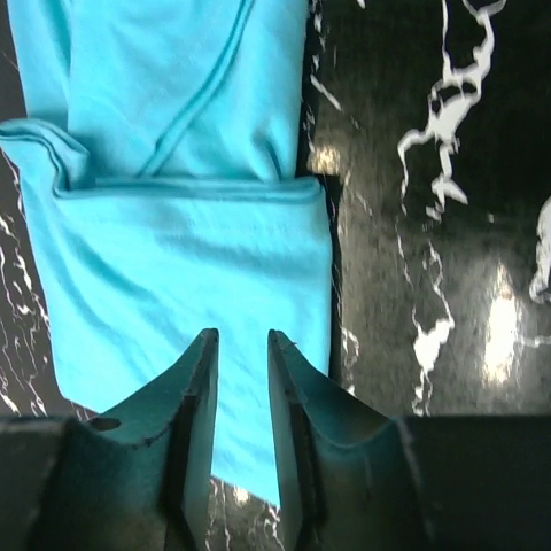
Question: tool tip to the turquoise cloth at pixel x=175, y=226, distance please
Use mm.
Answer: 89

